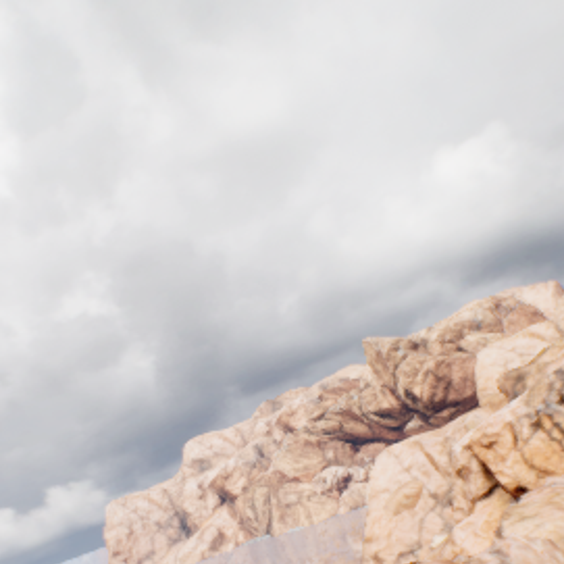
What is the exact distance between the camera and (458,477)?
76813 millimetres

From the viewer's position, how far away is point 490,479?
7321cm

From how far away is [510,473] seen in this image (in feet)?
223

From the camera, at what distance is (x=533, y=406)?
6865cm

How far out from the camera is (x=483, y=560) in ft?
117

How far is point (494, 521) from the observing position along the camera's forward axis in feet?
228

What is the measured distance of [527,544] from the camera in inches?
1473
